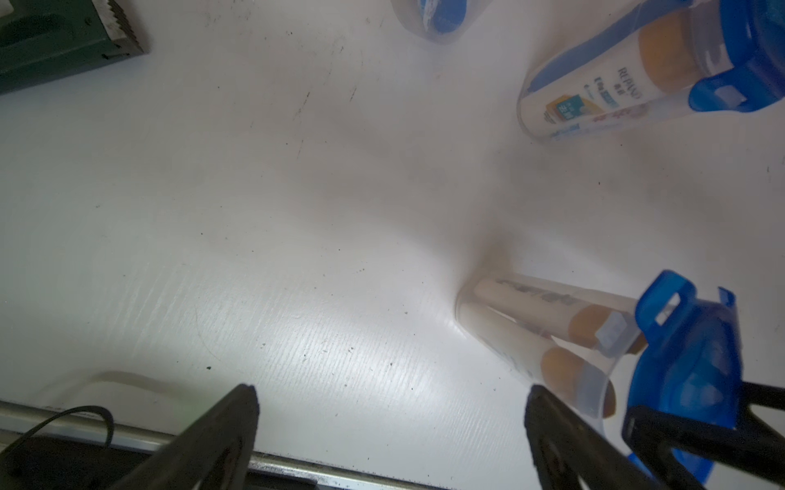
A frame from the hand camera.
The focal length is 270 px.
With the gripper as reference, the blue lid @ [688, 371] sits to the right.
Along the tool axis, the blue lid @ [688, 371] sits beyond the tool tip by 2.2 cm.
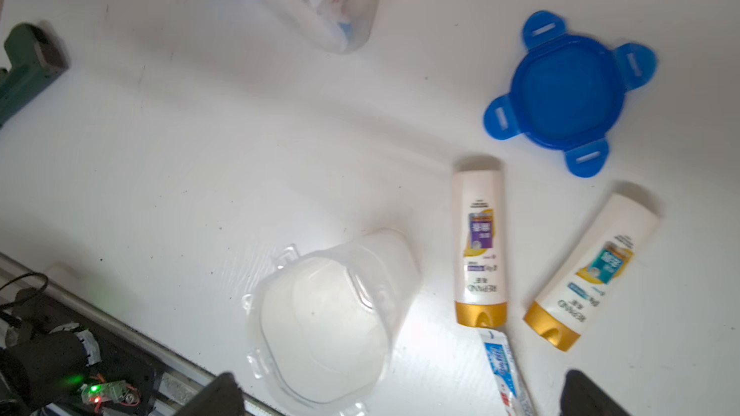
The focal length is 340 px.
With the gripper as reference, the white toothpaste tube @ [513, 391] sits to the right.
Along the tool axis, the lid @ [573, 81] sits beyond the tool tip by 22.1 cm.
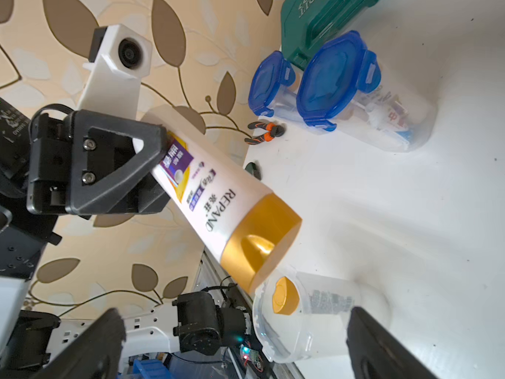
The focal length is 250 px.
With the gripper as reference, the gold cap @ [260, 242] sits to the right.
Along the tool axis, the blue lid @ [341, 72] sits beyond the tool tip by 19.0 cm.
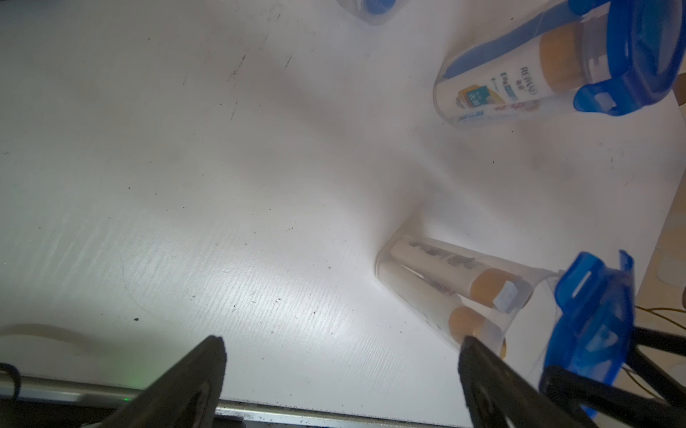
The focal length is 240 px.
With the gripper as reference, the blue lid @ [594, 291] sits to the right.
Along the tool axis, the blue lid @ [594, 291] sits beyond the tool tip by 3.6 cm.
